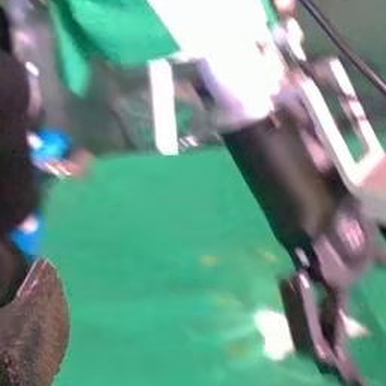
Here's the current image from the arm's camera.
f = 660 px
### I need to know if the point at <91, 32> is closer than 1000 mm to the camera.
No.

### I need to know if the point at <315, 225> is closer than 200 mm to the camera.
No.

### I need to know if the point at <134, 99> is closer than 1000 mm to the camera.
No.

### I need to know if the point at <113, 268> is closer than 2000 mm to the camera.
Yes.

